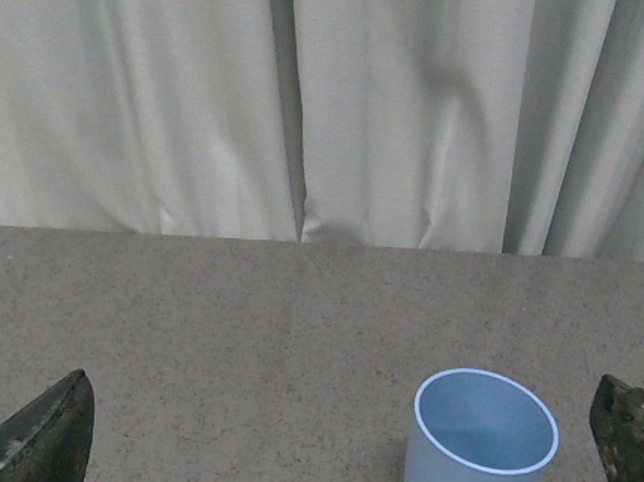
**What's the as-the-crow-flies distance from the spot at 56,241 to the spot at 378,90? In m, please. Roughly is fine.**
0.39

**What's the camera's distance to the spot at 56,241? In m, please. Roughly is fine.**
0.66

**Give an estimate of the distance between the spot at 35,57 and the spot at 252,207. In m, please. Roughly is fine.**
0.26

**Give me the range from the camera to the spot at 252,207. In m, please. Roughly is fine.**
0.67

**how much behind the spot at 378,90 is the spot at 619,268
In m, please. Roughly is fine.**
0.11

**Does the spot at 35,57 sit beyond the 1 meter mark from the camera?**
No

